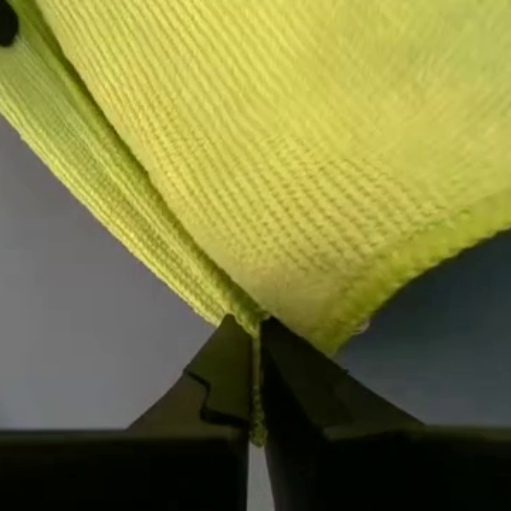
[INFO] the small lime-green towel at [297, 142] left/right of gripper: right
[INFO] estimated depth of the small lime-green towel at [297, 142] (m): 0.101
